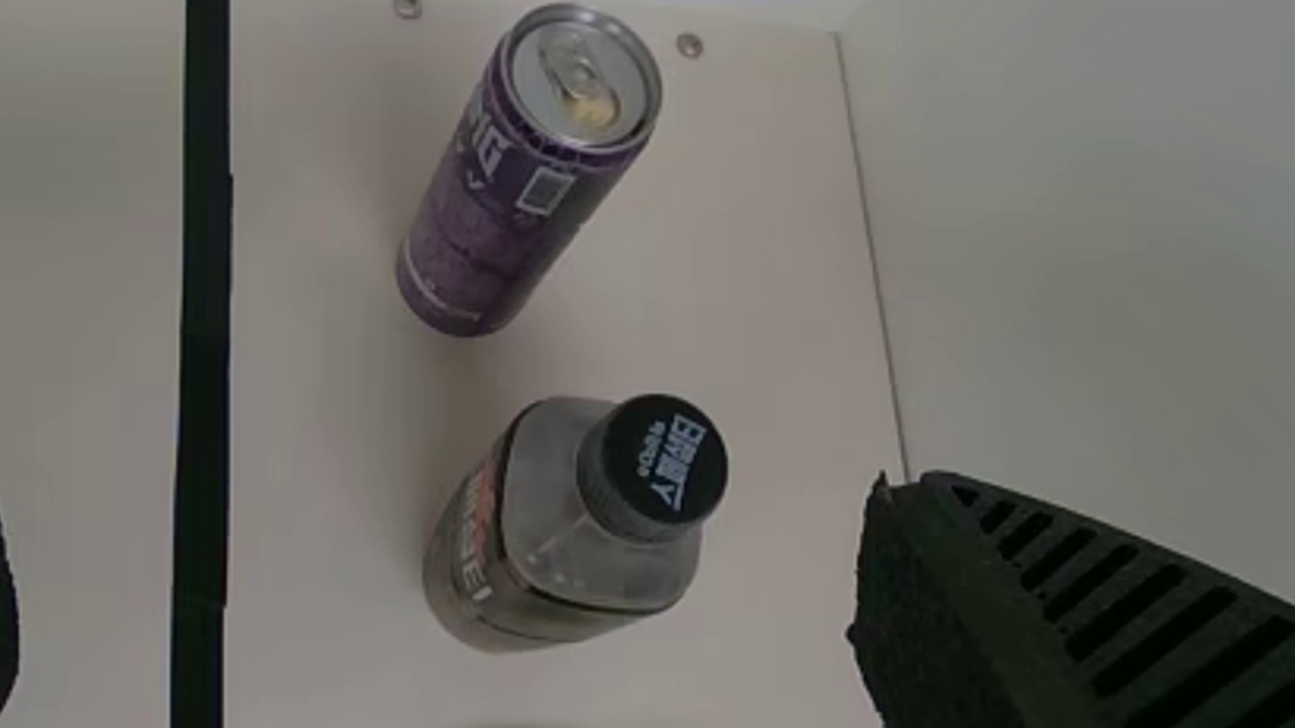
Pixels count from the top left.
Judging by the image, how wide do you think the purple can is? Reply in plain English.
About 0.051 m, judging by the image.
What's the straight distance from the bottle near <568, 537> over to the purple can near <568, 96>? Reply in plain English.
roughly 0.139 m
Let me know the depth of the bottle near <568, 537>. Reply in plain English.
Estimated at 0.361 m.
